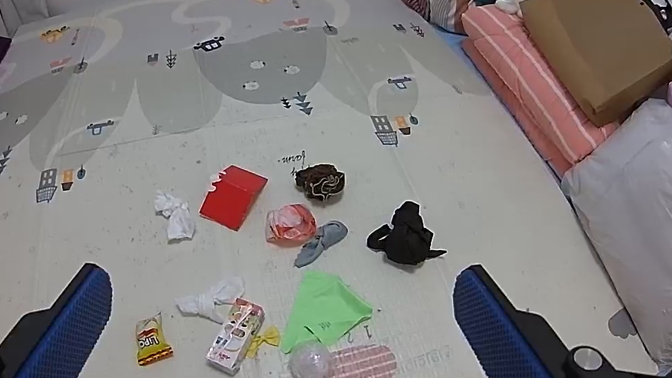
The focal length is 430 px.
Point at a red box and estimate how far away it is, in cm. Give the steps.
Pixel: (227, 204)
Edges: (217, 221), (247, 170)
Size in the image = √((247 − 217)² + (221 − 170)²) = 59 px
True size ≈ 12.5 cm
Distance = focal length × true size ÷ size in the image = 430 × 12.5 ÷ 59 = 91.1 cm
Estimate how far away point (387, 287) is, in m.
0.741
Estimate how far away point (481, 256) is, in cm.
77.4
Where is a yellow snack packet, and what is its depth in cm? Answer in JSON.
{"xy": [154, 347], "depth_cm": 65.0}
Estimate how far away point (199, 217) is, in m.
0.849
